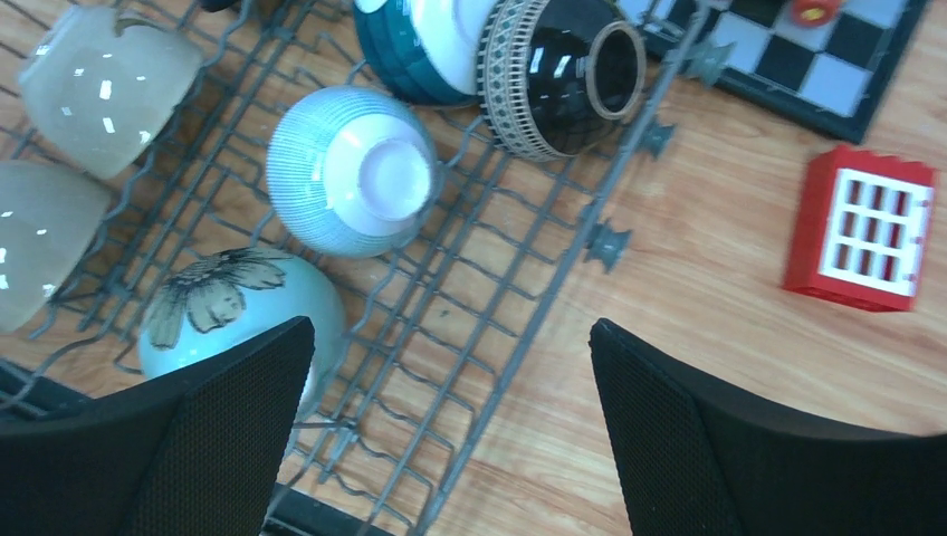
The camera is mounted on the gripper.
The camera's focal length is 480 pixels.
- Within 0.04 m, is the end effector aimed at the blue-and-white bowl located at (350, 155)?
- no
- How much distance separates the camera from the blue-and-white bowl located at (350, 155)?
- 0.262 m
- Is the dish rack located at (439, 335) within a radius of 0.4 m around the gripper fingertips?
- yes
